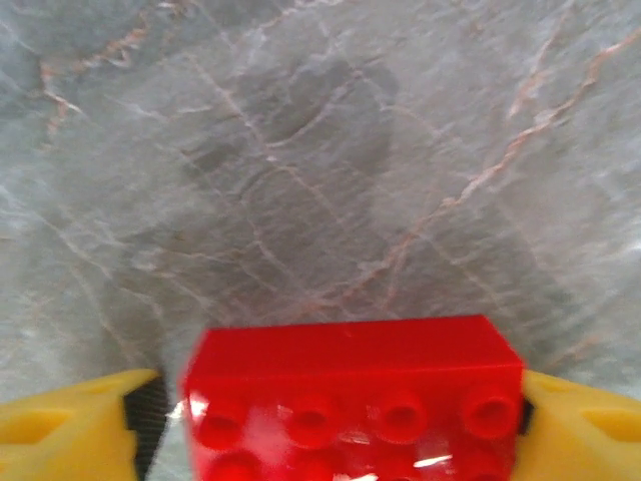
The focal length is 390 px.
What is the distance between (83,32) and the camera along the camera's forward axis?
7.1 centimetres

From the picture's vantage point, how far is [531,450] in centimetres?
7.5

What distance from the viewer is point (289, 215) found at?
0.081 m

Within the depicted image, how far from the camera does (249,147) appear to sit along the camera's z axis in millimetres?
77

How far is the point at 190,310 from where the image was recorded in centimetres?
8.7

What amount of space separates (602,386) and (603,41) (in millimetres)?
78

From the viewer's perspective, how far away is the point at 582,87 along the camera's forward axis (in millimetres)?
75

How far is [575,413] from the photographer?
2.67 inches

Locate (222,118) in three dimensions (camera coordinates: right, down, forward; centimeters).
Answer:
(-2.0, -2.3, 7.6)

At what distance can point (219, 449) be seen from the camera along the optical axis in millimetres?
72

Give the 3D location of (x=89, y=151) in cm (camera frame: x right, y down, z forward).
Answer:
(-4.7, -1.7, 7.7)

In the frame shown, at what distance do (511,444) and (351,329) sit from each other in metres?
0.040

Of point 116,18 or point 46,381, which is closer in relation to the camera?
point 116,18

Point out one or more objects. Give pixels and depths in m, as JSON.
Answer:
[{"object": "long red brick", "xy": [356, 402], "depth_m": 0.072}]

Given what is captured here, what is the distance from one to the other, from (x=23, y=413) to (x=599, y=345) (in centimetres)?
12.1

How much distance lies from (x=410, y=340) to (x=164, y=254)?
0.179ft
